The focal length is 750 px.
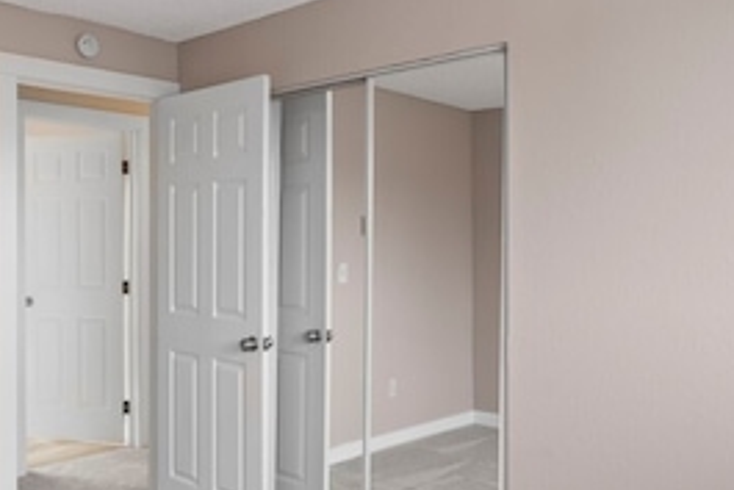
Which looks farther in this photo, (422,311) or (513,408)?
(422,311)

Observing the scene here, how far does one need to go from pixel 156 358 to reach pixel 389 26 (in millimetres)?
1938

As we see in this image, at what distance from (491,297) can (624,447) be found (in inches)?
56.8

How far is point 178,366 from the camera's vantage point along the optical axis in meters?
3.50

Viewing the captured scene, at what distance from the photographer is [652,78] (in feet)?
7.45

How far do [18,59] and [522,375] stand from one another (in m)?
2.37

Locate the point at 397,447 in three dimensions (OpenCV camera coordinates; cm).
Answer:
(13, 108, 416)

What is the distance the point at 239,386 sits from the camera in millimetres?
3242

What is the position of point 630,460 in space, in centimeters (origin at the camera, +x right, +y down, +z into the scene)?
(75, 63, 235)

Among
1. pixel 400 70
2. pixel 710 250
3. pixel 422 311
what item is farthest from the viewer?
pixel 422 311

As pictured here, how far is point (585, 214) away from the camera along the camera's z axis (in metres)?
2.41

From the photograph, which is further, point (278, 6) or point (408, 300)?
point (408, 300)

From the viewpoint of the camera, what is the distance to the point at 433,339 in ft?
13.2

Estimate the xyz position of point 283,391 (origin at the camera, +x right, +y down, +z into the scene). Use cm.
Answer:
(-40, 67, 348)

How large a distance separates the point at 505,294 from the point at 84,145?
3280 millimetres

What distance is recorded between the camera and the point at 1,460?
300cm

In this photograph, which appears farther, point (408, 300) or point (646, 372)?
point (408, 300)

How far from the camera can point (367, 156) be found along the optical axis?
3.30 metres

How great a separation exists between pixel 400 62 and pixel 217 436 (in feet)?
5.90

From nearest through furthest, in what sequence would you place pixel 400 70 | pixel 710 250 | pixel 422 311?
pixel 710 250 < pixel 400 70 < pixel 422 311

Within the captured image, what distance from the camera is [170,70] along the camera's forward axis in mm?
3682

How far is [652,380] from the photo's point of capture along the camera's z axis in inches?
90.4

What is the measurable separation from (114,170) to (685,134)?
11.5ft
